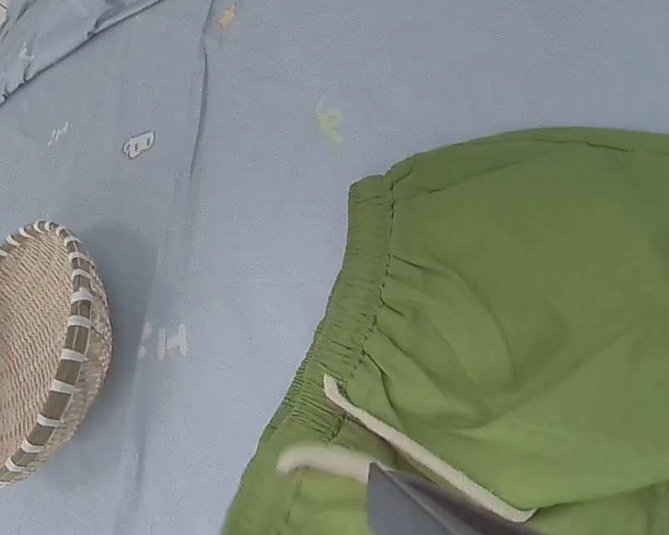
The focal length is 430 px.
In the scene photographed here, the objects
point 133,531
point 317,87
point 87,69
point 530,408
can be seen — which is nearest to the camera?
point 530,408

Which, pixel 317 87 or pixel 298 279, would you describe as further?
pixel 317 87

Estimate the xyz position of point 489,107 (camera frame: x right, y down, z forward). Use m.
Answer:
(0.116, -0.111, 0.311)

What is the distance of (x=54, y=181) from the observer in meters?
0.50

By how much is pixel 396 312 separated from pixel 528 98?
0.18m

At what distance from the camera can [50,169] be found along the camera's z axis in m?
0.52

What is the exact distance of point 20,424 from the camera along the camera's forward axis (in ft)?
1.16

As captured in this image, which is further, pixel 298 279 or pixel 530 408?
pixel 298 279

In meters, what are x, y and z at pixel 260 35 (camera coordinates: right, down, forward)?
(-0.064, -0.249, 0.428)

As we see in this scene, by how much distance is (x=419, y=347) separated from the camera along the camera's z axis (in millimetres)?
250

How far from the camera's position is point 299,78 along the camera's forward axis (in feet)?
1.27

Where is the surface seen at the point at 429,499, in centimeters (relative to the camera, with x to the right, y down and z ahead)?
(2.1, 4.5, 8.3)

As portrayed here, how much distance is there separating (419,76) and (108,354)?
33.7cm

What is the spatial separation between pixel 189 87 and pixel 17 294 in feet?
1.07

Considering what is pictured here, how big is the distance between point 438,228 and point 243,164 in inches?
7.30

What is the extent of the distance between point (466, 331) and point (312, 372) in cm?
9.3

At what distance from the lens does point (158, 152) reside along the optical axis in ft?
1.40

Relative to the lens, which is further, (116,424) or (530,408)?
(116,424)

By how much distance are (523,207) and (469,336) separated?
0.273 ft

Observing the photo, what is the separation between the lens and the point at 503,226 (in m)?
0.27

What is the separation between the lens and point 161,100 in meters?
0.46

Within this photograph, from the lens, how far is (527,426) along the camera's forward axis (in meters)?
0.20

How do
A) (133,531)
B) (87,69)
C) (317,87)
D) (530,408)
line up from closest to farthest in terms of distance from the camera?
(530,408), (133,531), (317,87), (87,69)
